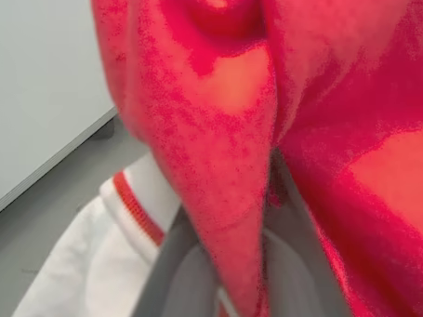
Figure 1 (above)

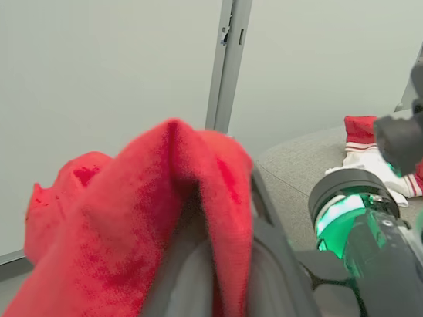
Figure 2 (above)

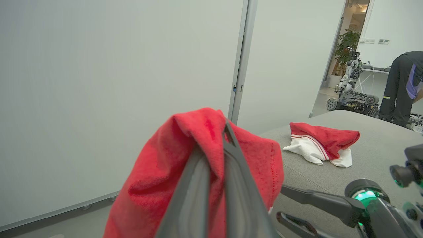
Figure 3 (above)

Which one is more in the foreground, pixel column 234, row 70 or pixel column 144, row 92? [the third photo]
Of the two, pixel column 234, row 70 and pixel column 144, row 92, the one nearest the camera is pixel column 144, row 92.
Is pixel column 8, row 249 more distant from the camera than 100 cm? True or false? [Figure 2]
False.
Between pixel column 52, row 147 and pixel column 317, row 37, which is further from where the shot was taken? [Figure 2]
When pixel column 317, row 37 and pixel column 52, row 147 are compared by camera distance, the farther is pixel column 317, row 37.
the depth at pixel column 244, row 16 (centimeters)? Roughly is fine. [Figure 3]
The estimated depth of pixel column 244, row 16 from the camera is 72 cm.
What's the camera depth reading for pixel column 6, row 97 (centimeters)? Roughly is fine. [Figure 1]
In camera coordinates, pixel column 6, row 97 has a depth of 64 cm.
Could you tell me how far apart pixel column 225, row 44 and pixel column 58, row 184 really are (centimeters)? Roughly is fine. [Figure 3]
The segment joining pixel column 225, row 44 and pixel column 58, row 184 has a length of 80 cm.
